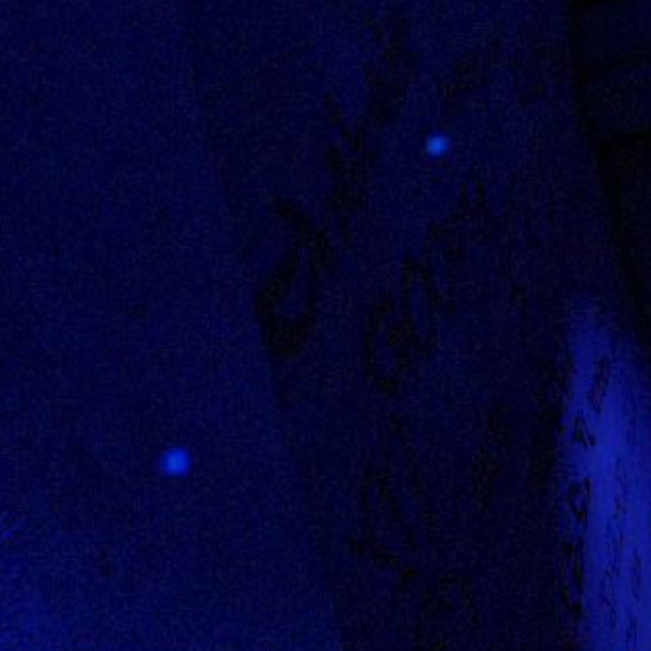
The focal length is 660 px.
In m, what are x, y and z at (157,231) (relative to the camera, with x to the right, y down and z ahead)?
(-0.27, -0.16, 1.06)

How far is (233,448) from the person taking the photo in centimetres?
116

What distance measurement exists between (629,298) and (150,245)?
6.16 meters

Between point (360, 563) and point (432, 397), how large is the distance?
0.75 m

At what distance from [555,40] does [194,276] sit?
16.3 ft

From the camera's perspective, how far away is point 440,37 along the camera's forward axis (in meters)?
3.05

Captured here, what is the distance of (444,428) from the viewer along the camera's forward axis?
8.59ft

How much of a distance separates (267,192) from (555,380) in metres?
2.70

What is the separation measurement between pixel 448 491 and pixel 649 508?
412cm

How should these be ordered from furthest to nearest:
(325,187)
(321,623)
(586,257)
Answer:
(586,257), (325,187), (321,623)

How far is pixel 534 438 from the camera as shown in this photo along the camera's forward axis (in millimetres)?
3508

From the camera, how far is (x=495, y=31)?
12.4 feet

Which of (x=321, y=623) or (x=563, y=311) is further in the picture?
(x=563, y=311)

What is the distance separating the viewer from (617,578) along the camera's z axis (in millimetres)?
4586

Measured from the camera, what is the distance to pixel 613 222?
610 cm

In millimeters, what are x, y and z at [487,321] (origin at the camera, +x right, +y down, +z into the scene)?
(774, -31, 3135)

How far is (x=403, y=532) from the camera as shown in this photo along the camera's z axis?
2266 mm

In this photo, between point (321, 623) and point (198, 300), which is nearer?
point (198, 300)

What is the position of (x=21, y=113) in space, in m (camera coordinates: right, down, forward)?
(-0.41, -0.29, 0.88)

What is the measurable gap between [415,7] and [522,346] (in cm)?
179

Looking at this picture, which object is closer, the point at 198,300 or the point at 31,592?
the point at 31,592

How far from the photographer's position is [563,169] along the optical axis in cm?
476

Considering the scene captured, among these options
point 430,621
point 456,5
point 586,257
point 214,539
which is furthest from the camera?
point 586,257
